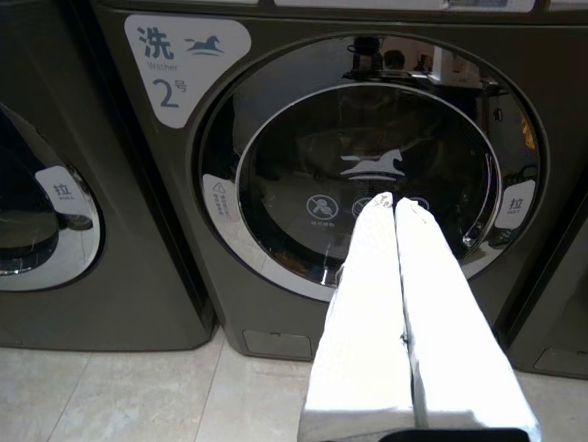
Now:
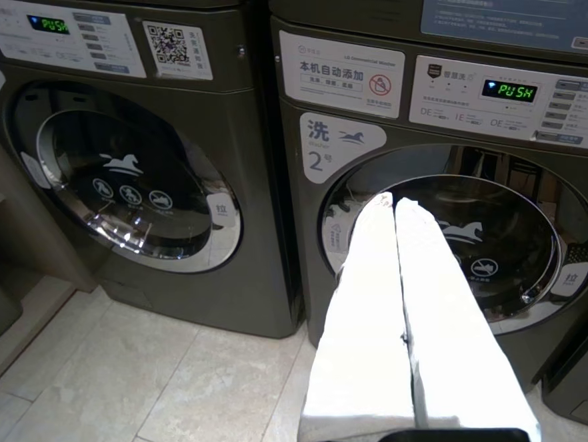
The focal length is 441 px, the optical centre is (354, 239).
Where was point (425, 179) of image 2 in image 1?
[317, 98]
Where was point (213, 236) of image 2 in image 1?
[64, 233]
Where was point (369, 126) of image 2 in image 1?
[222, 23]
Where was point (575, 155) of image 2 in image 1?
[503, 25]
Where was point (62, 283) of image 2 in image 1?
out of view
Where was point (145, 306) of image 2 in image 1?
[12, 343]
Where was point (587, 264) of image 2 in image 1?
[531, 183]
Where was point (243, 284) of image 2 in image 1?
[126, 290]
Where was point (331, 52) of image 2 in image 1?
out of view
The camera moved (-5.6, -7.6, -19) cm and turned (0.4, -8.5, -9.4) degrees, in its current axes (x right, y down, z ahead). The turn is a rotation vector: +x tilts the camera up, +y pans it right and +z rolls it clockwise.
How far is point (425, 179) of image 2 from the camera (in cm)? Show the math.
Same point in image 1: (317, 98)
Lens distortion: small
Corrected for the turn = (317, 98) rotated by (-0.4, 8.5, 9.4) degrees = (406, 102)
Parallax in y = 102 - 179 = -77 px
Pixels from centre = 102 - 239 = -137 px
Depth = (focal length * move down - pixels from centre * move ahead) / parallax = (441 * (-7.6) - (-137) * (-19)) / (-77) = (-3351.6 - 2603) / (-77) = -5954.6 / (-77) = 77.3 cm
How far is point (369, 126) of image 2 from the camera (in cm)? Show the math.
Same point in image 1: (222, 23)
Lens distortion: small
Corrected for the turn = (222, 23) rotated by (-0.4, 8.5, 9.4) degrees = (326, 20)
Parallax in y = 20 - 126 = -106 px
Pixels from centre = 20 - 239 = -219 px
Depth = (focal length * move down - pixels from centre * move ahead) / parallax = (441 * (-7.6) - (-219) * (-19)) / (-106) = (-3351.6 - 4161) / (-106) = -7512.6 / (-106) = 70.9 cm
